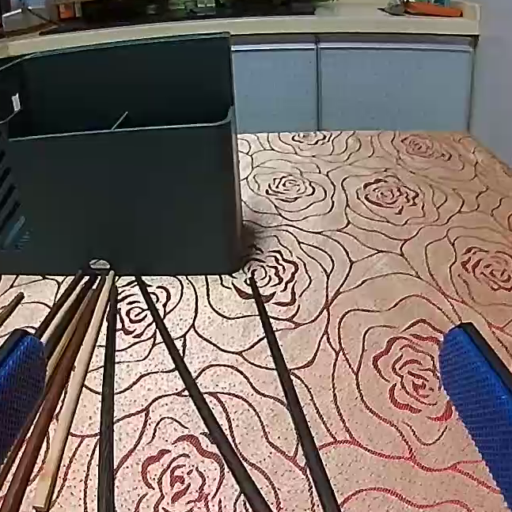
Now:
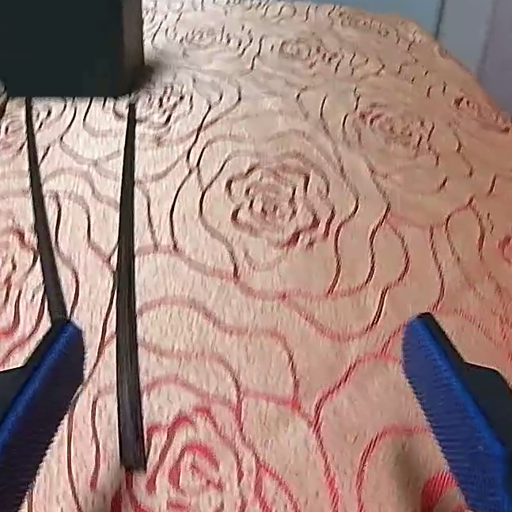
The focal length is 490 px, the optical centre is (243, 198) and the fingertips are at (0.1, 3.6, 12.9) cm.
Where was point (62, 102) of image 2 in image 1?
[177, 281]
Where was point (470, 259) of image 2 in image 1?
out of view
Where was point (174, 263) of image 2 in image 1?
[355, 452]
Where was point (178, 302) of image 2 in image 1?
[371, 490]
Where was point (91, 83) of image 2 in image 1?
[204, 261]
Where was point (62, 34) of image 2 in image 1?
[174, 214]
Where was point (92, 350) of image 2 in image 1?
out of view
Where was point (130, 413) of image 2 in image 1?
out of view
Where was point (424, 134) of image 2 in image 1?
out of view
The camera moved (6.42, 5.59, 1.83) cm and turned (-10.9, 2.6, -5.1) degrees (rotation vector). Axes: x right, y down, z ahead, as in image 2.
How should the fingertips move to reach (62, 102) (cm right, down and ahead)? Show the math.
In image 1: (177, 281)
Lens distortion: too large to triangulate
Estimated depth: about 33.1 cm
Right of the camera: about -13.0 cm
Down from the camera: about -6.9 cm
Offset = (right, down, depth) - fingertips = (-13.0, -6.9, 33.1) - (0.1, 3.6, 12.9) = (-13.1, -10.5, 20.2) cm
Would the fingertips close on that exact spot? no
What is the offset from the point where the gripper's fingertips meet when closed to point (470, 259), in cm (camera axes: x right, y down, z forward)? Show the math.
In image 1: out of view, so can't triangulate
Estimated depth: about 21.7 cm
Right of the camera: about 11.0 cm
Down from the camera: about 3.0 cm
Offset = (right, down, depth) - fingertips = (11.0, 3.0, 21.7) - (0.1, 3.6, 12.9) = (10.9, -0.6, 8.8) cm
Would the fingertips close on that exact spot? no
